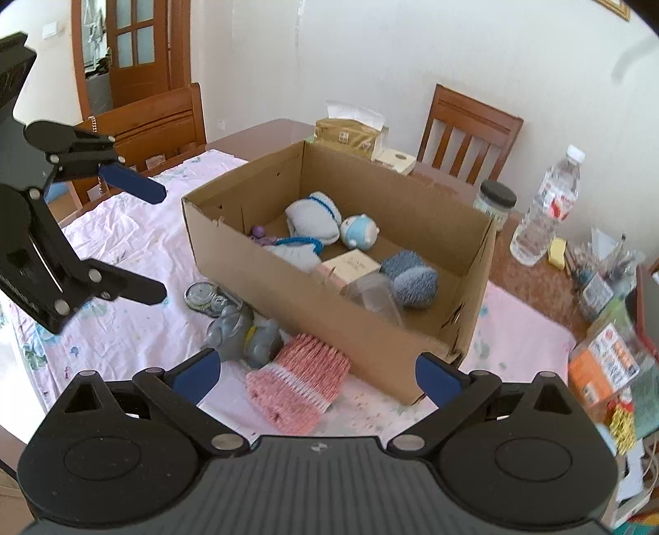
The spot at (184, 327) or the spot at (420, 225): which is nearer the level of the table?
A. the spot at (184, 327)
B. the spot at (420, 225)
A.
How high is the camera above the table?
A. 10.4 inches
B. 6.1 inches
A.
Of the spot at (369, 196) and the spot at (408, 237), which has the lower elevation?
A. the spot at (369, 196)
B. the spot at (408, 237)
B.
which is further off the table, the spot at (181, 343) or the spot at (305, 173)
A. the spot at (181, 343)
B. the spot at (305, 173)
B.
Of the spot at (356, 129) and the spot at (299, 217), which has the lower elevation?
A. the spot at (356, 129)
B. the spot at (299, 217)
B.
